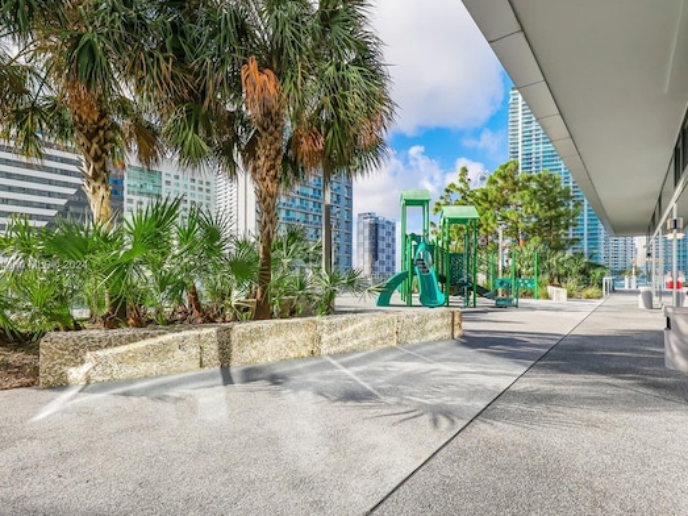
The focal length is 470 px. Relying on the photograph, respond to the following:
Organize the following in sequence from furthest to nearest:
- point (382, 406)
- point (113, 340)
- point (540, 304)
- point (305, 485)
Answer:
point (540, 304), point (113, 340), point (382, 406), point (305, 485)

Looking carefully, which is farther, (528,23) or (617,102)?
(617,102)

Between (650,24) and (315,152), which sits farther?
(315,152)

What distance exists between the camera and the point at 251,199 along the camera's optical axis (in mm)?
7249

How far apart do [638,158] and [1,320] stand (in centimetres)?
1209

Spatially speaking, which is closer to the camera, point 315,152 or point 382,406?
point 382,406

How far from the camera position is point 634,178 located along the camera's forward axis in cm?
1273

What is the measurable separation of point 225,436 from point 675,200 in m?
10.8

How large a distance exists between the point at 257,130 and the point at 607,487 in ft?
20.8

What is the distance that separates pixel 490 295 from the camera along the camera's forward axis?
16.2 meters

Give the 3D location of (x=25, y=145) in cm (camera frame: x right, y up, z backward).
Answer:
(-462, 163, -674)

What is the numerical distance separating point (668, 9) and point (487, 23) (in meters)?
1.78

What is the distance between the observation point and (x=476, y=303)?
627 inches

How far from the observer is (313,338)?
564cm

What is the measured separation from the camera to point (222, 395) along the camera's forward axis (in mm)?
3845

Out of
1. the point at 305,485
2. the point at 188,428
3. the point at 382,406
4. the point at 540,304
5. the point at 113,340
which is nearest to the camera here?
the point at 305,485

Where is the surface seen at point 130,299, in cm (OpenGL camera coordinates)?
(-228, -44, -495)

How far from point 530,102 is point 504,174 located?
61.0 feet

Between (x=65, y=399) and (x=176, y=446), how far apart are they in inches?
61.4

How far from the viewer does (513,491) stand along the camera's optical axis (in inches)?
84.3

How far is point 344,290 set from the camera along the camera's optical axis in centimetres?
678

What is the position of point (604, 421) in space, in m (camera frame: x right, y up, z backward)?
(1.79, -1.13, -3.20)

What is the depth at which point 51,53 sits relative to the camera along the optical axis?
18.0ft
